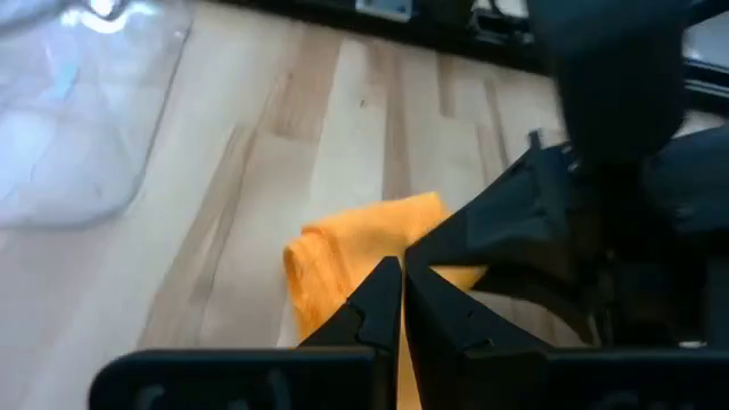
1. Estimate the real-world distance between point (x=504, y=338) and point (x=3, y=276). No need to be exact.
21 cm.
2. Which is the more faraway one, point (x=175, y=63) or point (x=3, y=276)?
Point (x=175, y=63).
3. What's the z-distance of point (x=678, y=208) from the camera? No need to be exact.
12 cm.
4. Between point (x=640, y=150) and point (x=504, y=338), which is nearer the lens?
Point (x=504, y=338).
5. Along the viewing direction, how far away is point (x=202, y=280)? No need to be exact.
18 cm.
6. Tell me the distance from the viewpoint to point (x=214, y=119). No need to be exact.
24 cm.
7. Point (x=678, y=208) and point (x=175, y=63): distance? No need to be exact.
30 cm.
